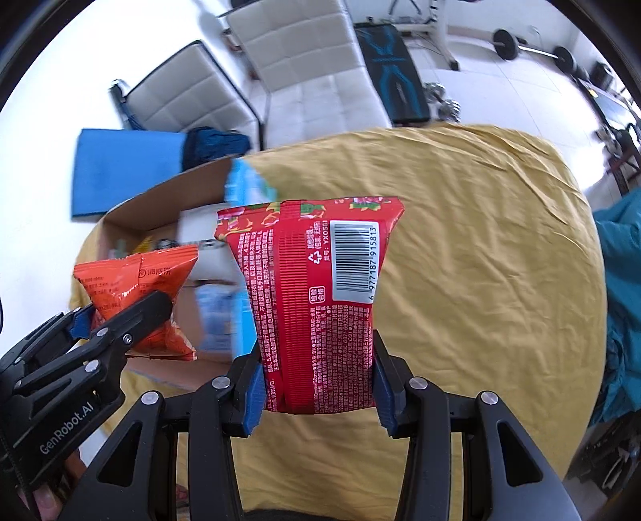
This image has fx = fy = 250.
larger camera distance the barcode at (355, 239) or the cardboard box at (152, 212) = The cardboard box
approx. length of the barcode at (355, 239) = 3 cm
distance from camera to the red pack at (310, 259) = 8 cm
